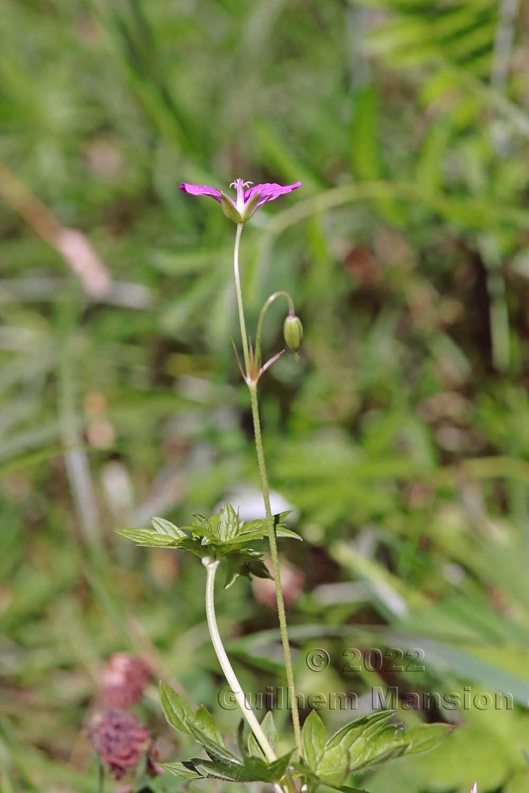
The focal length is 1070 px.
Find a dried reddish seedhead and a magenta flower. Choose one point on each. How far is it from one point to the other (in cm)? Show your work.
Dried reddish seedhead: at (119, 740), depth ≈ 30.3 cm
Magenta flower: at (244, 196), depth ≈ 27.1 cm
Gap across the image ≈ 15.3 cm
Depth gap = 30.3 - 27.1 = 3.2 cm
Straight-line distance = √(gap across the image² + depth gap²) = √(15.3² + 3.2²) = 15.6 cm
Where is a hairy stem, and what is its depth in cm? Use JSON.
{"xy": [265, 497], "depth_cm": 25.5}
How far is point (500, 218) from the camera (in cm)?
43.2
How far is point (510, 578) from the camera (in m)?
0.405
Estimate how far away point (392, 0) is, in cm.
43.1
